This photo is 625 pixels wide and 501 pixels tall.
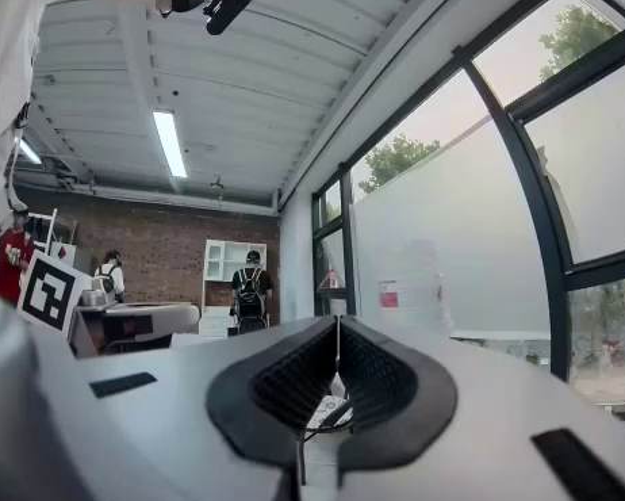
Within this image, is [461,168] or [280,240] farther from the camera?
[280,240]

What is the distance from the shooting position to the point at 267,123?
6.454 feet

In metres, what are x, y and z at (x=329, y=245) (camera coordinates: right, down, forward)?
(0.226, -0.062, 2.763)

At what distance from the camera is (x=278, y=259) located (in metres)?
3.818

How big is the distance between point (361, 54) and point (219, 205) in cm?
300.9

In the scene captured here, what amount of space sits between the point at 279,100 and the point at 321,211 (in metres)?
1.650

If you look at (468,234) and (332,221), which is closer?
(468,234)

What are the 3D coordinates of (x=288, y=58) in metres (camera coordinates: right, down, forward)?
(-0.245, -1.497, 1.219)

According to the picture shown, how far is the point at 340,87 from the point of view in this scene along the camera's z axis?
1.482 m

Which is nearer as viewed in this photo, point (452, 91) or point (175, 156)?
point (452, 91)

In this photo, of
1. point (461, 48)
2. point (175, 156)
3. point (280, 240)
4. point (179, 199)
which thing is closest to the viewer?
point (461, 48)

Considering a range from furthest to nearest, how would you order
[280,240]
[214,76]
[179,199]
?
[280,240] → [179,199] → [214,76]

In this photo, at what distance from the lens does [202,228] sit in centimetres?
341.9

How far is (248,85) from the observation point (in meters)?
1.473

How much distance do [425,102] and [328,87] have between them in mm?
880

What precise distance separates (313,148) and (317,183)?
0.687m

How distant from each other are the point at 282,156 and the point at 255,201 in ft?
4.677

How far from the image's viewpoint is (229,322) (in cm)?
280.6

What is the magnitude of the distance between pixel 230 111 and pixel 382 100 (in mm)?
1503

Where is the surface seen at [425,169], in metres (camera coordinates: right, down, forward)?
(0.786, -0.555, 1.217)

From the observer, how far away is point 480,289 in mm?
882

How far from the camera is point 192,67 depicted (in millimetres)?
1215

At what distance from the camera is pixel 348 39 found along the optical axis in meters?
1.031
